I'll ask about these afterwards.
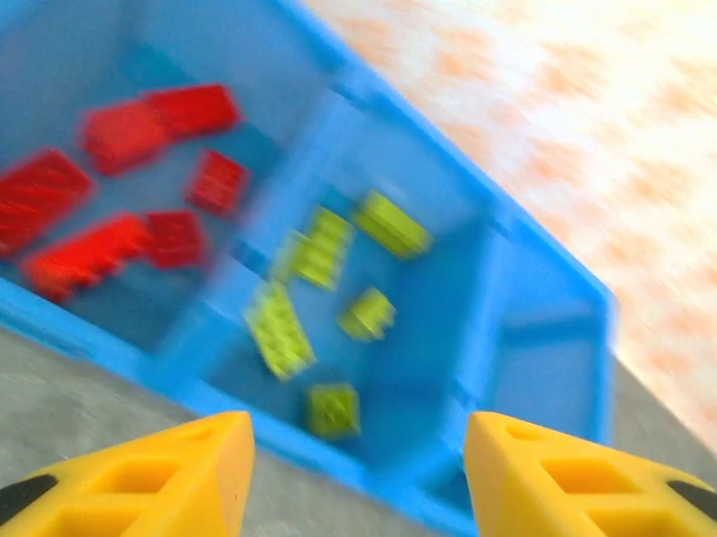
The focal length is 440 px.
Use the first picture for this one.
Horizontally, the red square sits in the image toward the left.
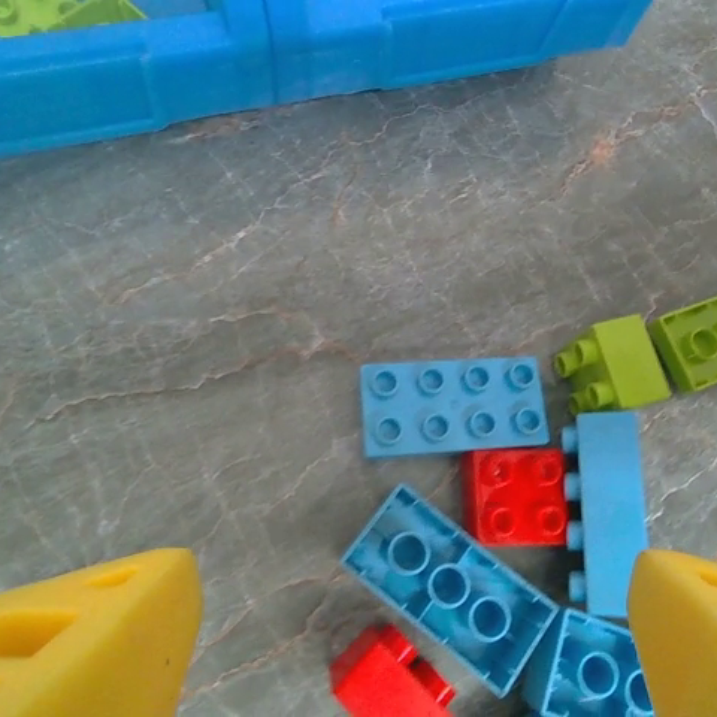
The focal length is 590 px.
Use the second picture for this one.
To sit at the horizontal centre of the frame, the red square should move left.
